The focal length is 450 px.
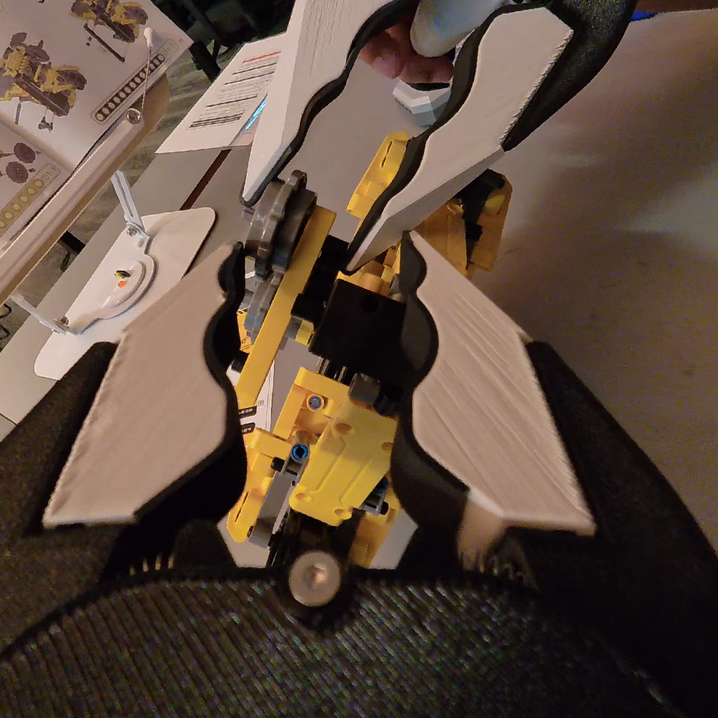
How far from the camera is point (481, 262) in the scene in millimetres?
189

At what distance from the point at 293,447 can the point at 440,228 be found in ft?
0.319

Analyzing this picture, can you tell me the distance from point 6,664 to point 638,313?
283 mm

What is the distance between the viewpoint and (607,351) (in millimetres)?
252

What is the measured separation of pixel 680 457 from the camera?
22.1cm

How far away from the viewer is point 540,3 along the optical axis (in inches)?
5.14

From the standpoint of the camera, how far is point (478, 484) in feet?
0.236

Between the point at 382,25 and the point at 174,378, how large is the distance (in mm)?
128

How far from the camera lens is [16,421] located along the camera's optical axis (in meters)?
0.440

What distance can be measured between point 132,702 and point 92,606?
11 millimetres

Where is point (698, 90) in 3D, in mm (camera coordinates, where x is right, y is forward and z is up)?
(230, 303, 186)

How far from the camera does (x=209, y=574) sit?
0.055m

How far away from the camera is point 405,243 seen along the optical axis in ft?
0.412

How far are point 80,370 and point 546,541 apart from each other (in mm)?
82

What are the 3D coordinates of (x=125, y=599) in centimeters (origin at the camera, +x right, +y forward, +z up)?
(-2.6, 5.3, -2.6)

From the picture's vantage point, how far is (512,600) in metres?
0.056

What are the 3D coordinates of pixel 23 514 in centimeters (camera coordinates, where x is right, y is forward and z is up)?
(-4.7, 6.2, -2.1)
